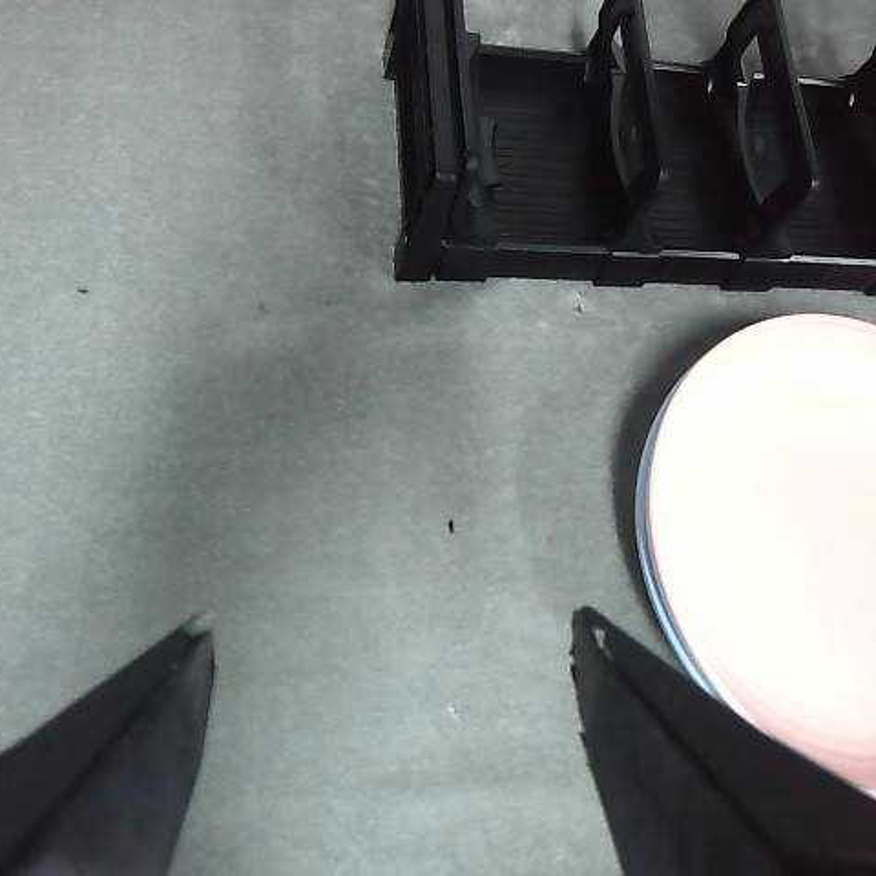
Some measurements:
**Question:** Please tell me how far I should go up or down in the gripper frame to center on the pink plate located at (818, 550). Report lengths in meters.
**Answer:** Go 0.103 meters down.

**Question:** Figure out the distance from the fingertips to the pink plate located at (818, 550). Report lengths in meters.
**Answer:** 0.306 meters in a straight line.

